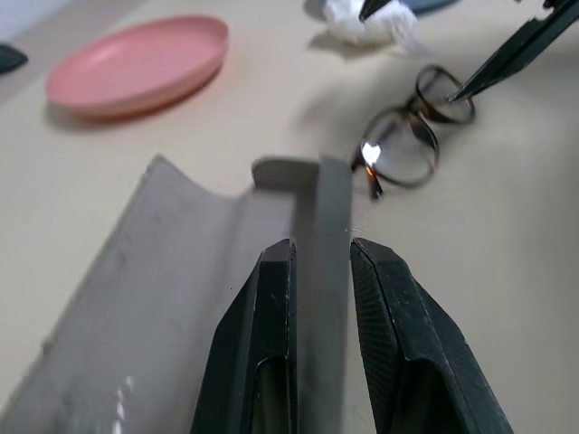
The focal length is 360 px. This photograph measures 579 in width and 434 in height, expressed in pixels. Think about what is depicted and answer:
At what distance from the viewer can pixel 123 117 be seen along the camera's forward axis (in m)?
0.32

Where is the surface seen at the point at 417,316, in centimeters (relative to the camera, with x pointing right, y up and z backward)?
(2.3, -1.7, -6.5)

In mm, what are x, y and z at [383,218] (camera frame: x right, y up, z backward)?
(51, 1, -194)

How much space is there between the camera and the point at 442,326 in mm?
65

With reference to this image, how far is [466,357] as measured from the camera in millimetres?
60

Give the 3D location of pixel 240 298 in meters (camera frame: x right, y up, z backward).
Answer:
(-0.010, -0.016, -0.075)

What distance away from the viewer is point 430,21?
349 millimetres

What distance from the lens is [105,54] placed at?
413 millimetres

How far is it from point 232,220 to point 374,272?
14.5cm

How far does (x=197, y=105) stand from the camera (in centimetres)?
31.6

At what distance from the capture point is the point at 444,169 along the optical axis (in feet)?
0.69

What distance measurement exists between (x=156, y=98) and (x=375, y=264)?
0.29 metres

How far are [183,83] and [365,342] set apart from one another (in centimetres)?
29.4

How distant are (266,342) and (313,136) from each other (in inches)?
8.18

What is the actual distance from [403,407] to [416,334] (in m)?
0.01

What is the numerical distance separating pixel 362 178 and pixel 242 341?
0.17 meters

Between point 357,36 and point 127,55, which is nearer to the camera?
point 357,36

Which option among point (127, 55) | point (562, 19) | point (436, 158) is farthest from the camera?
point (127, 55)

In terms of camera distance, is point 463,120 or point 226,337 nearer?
point 226,337

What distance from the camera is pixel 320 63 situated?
0.33 metres

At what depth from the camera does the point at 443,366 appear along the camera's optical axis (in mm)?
58

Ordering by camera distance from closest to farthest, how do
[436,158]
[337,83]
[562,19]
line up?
[562,19], [436,158], [337,83]

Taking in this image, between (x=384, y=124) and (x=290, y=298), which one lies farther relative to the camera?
(x=384, y=124)
